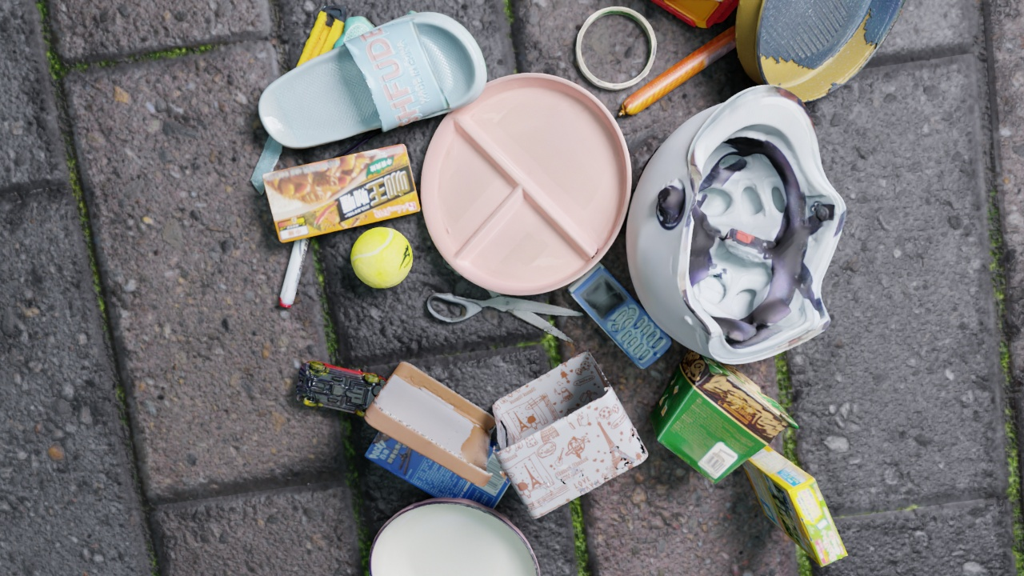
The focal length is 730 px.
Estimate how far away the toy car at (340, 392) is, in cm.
82.0
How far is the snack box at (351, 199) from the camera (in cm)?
78.8
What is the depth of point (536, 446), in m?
0.682
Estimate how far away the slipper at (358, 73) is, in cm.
74.5
